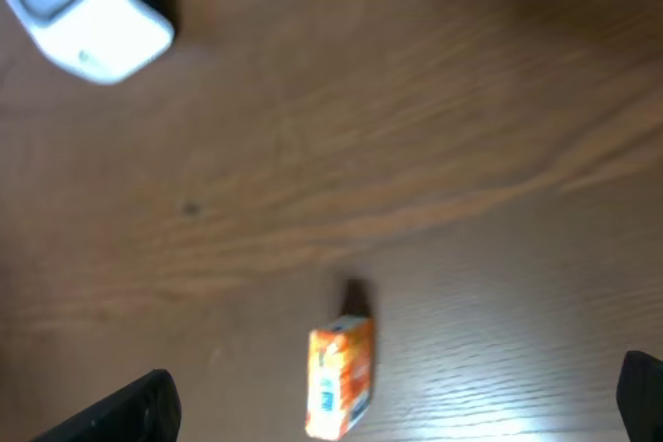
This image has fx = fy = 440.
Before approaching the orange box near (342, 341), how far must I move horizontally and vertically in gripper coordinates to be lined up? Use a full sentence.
The sideways and vertical offset from the gripper's axis to the orange box near (342, 341) is 1.2 in to the left and 4.3 in down.
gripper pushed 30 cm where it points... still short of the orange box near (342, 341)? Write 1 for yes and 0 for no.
0
